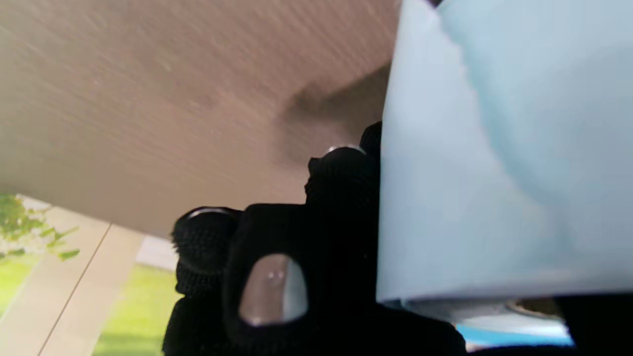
Tell me which of the spot at x=232, y=147 and the spot at x=184, y=66 is more distant from the lens. The spot at x=232, y=147.
Tell me which of the spot at x=175, y=179 and the spot at x=116, y=147 is more distant from the lens. The spot at x=175, y=179.
Tell me which of the spot at x=46, y=283 and the spot at x=186, y=174 is more distant from the lens. The spot at x=46, y=283.
Tell me the distance from the camera to the spot at x=83, y=322. Roughly 28.9 cm.
